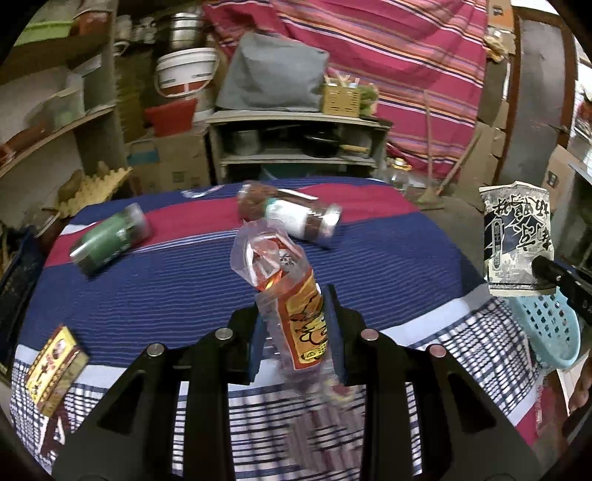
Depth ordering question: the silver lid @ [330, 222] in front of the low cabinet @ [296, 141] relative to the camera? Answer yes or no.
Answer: Yes
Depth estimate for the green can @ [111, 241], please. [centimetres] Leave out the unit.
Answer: 23.8
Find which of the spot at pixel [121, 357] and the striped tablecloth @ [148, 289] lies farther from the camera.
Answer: striped tablecloth @ [148, 289]
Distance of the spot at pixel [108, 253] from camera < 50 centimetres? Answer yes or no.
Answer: Yes
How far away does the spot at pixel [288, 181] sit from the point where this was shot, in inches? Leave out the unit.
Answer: 16.4
